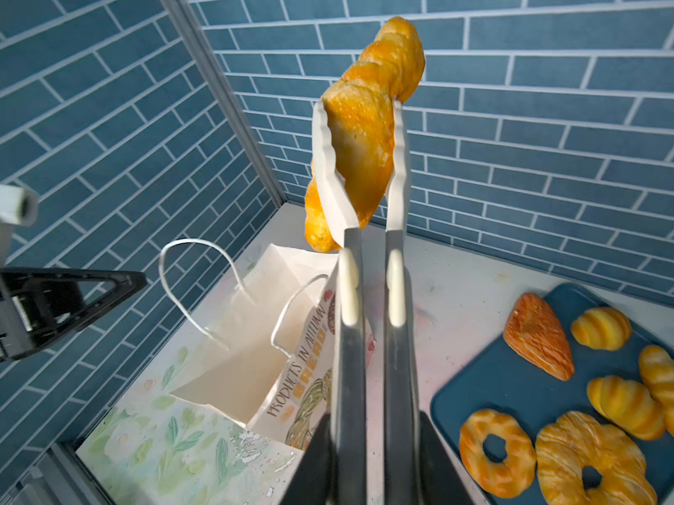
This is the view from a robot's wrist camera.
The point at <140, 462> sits 57.3 cm from the camera.
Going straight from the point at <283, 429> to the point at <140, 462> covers 43.7 cm.
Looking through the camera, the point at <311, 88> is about 60.1 cm away.
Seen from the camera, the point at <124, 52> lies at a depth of 60.2 cm.
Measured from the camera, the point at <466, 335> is 53.0 cm away.
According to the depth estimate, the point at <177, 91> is 68.5 cm from the camera.
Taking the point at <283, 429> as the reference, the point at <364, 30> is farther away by 13.0 cm.
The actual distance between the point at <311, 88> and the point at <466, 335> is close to 55.9 cm.
